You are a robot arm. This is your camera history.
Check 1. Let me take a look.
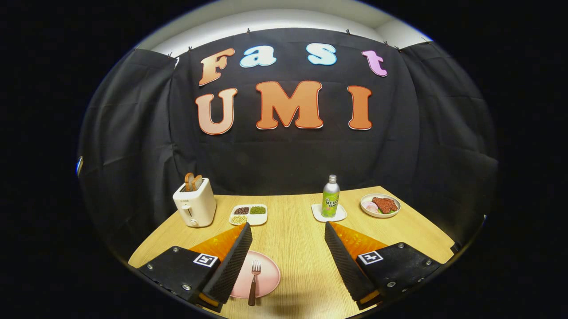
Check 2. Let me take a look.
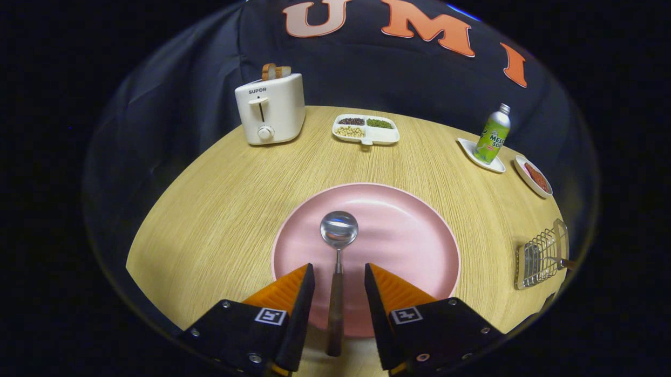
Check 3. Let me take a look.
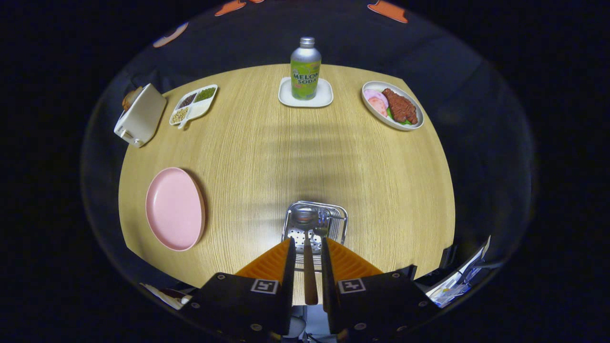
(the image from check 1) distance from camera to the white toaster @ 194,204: 0.431m.
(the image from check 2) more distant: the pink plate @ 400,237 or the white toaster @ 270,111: The white toaster.
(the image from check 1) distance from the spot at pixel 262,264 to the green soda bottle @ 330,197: 0.349m.
